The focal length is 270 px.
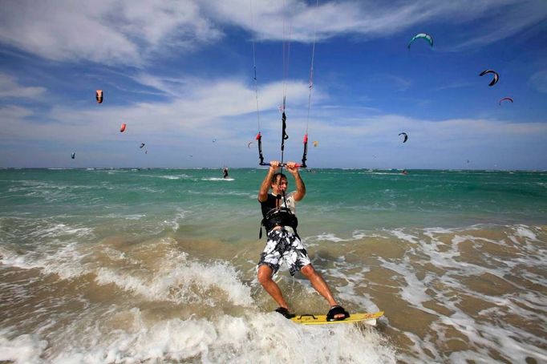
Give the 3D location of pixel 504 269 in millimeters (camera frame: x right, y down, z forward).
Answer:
(6347, 2418, 7348)

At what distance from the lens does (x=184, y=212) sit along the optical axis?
1606 centimetres

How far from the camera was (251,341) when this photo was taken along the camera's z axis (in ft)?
13.5

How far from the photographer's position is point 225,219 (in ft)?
45.5

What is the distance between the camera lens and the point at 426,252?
28.8 feet

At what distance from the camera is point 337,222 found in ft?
42.8

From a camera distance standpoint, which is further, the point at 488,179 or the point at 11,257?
the point at 488,179

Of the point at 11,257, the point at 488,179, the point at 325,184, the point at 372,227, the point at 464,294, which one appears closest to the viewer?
the point at 464,294

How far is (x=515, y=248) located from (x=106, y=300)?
40.1ft

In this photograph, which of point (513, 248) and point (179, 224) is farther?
point (179, 224)

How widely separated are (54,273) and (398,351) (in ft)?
26.3

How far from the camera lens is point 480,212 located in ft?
52.8

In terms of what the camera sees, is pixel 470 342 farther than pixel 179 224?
No

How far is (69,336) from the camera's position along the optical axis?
14.0 feet

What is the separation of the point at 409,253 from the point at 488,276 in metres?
2.12

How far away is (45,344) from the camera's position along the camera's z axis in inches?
160

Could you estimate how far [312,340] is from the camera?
13.4 ft

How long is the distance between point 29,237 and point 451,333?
13363mm

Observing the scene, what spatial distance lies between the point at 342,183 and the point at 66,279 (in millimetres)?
40884

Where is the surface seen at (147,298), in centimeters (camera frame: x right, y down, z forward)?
(-264, 245, 561)

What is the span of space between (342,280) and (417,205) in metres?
14.8

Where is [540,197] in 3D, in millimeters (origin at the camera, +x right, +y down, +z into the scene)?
(24301, 1421, 24250)

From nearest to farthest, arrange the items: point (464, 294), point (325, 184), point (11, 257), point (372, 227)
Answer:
point (464, 294) → point (11, 257) → point (372, 227) → point (325, 184)
